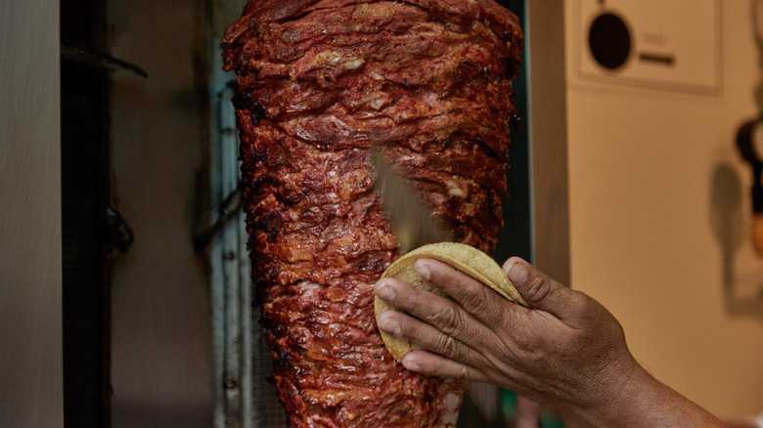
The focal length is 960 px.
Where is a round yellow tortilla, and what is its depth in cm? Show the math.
Pixel: (458, 262)
Edge pixels: (374, 309), (493, 260)
Span in the image = √((493 − 374)² + (309 − 260)²) = 129 px
Physical span ≈ 9.8 cm
Distance from the camera = focal length × physical span / span in the image = 960 × 9.8 / 129 = 72.9 cm
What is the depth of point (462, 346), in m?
0.77
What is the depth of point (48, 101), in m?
0.72
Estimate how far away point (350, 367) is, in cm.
74.4
